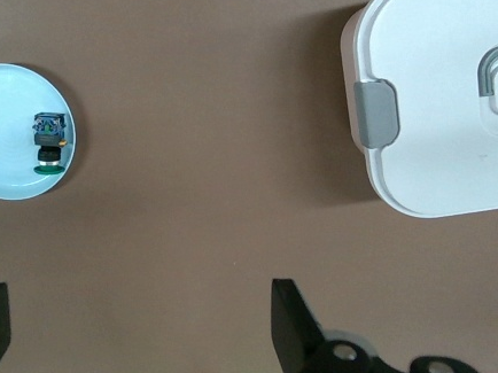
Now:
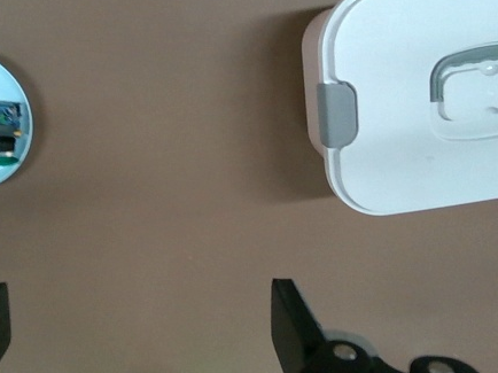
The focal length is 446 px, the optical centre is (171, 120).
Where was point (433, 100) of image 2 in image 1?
[482, 94]
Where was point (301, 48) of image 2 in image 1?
[340, 47]
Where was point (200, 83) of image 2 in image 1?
[237, 87]
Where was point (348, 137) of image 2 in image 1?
[389, 136]
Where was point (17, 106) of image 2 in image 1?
[61, 117]
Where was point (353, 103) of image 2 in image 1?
[393, 101]
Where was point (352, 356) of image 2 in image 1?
on the gripper
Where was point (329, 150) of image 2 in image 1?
[370, 151]
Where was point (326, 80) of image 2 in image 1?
[363, 79]
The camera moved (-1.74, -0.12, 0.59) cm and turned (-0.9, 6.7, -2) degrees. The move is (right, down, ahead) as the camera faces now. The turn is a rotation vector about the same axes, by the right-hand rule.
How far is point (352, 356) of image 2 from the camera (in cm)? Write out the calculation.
In image 1: it moves with the camera, so can't triangulate
Depth ≈ 10.1 cm
